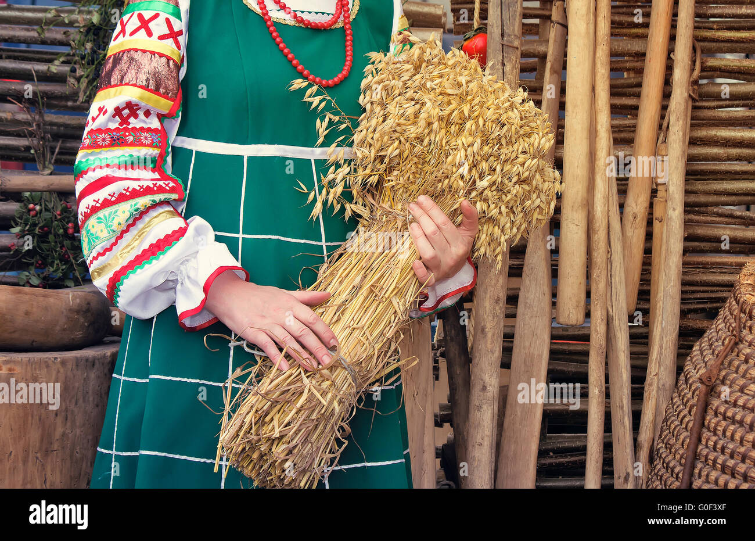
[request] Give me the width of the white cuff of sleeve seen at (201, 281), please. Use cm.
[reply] 12.3 centimeters
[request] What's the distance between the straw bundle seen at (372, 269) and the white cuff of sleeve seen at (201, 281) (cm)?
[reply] 22.7 centimeters
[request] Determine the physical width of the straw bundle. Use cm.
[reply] 26.3 centimeters
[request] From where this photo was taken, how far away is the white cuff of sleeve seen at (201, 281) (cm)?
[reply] 101.4 centimeters
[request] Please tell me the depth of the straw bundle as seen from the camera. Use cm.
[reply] 109.2 centimeters
